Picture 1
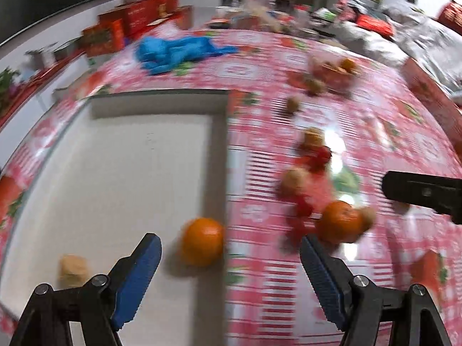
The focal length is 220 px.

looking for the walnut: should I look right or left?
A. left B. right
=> A
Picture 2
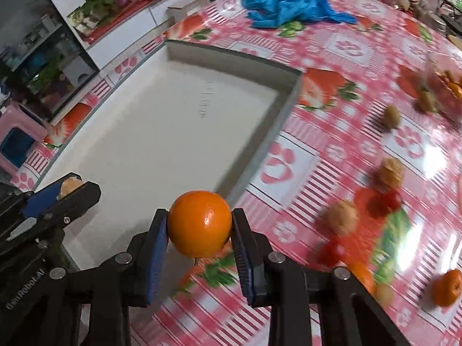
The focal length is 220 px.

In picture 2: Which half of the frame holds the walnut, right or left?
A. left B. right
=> B
